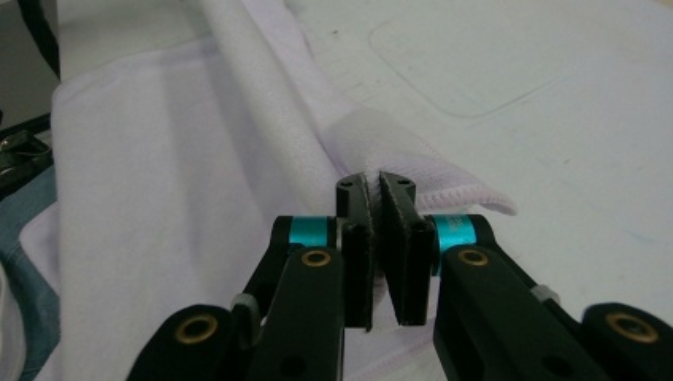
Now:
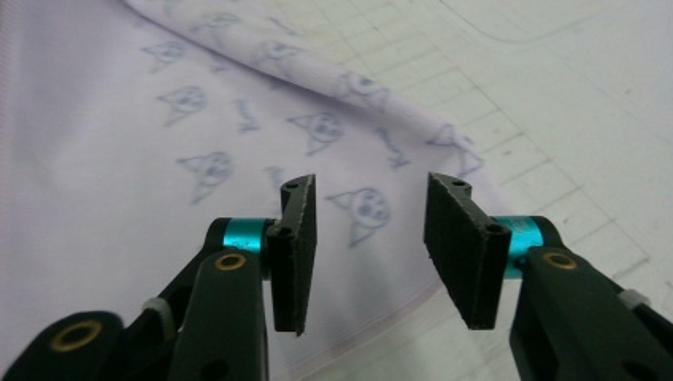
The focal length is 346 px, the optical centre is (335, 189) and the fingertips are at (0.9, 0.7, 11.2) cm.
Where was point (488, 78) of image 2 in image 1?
[444, 153]
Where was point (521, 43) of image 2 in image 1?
[474, 117]
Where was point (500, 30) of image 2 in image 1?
[456, 106]
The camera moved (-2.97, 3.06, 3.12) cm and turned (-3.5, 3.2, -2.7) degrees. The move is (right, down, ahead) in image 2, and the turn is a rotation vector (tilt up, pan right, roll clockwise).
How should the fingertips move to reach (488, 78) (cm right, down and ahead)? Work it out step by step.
In image 1: (444, 153)
Lens distortion: small
With the camera's turn undone = (444, 153) rotated by (3.5, -3.2, 2.7) degrees = (426, 137)
Disparity in x = 426 - 488 = -62 px
Pixels from centre = 426 - 335 = 91 px
Depth = (focal length * move right - pixels from centre * move ahead) / disparity = (346 * (-2.97) - 91 * 3.12) / (-62) = (-1027.62 - 283.92) / (-62) = -1311.54 / (-62) = 21.2 cm
Right of the camera = (x - centre x) * depth / focal length = (488 - 335) * 21.2 / 346 = 9.4 cm
Down from the camera = (y - centre y) * depth / focal length = (78 - 189) * 21.2 / 346 = -6.8 cm
From the fingertips = (right, down, depth) - fingertips = (9.4, -6.8, 21.2) - (0.9, 0.7, 11.2) = (8.5, -7.5, 10.0) cm
Is that point where the fingertips would close? no
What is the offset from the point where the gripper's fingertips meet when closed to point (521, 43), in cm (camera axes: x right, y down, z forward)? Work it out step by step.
In image 1: (474, 117)
Lens distortion: small
With the camera's turn undone = (474, 117) rotated by (3.5, -3.2, 2.7) degrees = (457, 103)
Disparity in x = 457 - 521 = -64 px
Pixels from centre = 457 - 335 = 122 px
Depth = (focal length * move right - pixels from centre * move ahead) / disparity = (346 * (-2.97) - 122 * 3.12) / (-64) = (-1027.62 - 380.64) / (-64) = -1408.26 / (-64) = 22.0 cm
Right of the camera = (x - centre x) * depth / focal length = (521 - 335) * 22.0 / 346 = 11.8 cm
Down from the camera = (y - centre y) * depth / focal length = (43 - 189) * 22.0 / 346 = -9.3 cm
From the fingertips = (right, down, depth) - fingertips = (11.8, -9.3, 22.0) - (0.9, 0.7, 11.2) = (10.9, -10.0, 10.8) cm
Is that point where the fingertips would close? no
